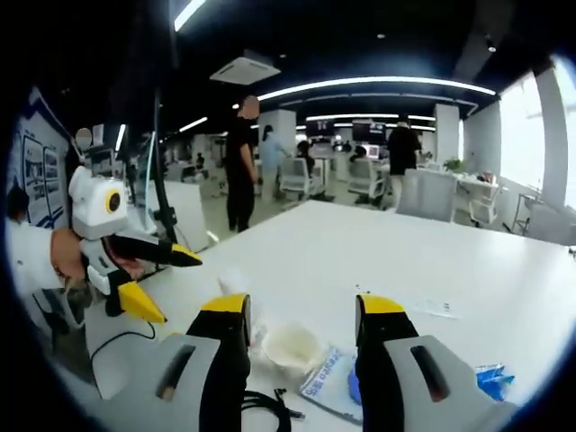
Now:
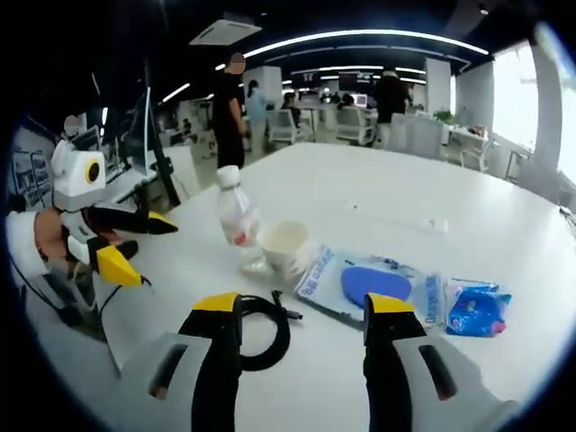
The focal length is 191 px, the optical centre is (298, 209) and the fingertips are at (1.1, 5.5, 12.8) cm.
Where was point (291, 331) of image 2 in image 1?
[293, 426]
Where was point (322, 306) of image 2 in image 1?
[326, 407]
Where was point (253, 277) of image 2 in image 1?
[257, 367]
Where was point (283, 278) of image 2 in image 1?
[287, 379]
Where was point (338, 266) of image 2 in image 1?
[346, 366]
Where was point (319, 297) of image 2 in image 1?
[324, 397]
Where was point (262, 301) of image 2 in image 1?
[264, 397]
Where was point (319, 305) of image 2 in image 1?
[322, 406]
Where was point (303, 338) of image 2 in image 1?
out of view
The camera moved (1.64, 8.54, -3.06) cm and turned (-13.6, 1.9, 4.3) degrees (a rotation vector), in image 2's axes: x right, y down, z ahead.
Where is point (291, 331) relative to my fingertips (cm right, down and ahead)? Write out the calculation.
Same point in image 1: (293, 426)
Lens distortion: too large to triangulate
Depth by eye ≈ 21.3 cm
Right of the camera ≈ -0.9 cm
Down from the camera ≈ 16.0 cm
From the fingertips = (right, down, depth) - fingertips = (-0.9, 16.0, 21.3) - (1.1, 5.5, 12.8) = (-2.0, 10.5, 8.5) cm
Would closing now pinch that exact spot? no
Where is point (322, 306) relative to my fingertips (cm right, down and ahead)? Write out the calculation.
Same point in image 1: (326, 407)
Lens distortion: too large to triangulate
Depth by eye ≈ 24.4 cm
Right of the camera ≈ 3.4 cm
Down from the camera ≈ 13.7 cm
From the fingertips = (right, down, depth) - fingertips = (3.4, 13.7, 24.4) - (1.1, 5.5, 12.8) = (2.3, 8.2, 11.6) cm
Would closing now pinch that exact spot? no
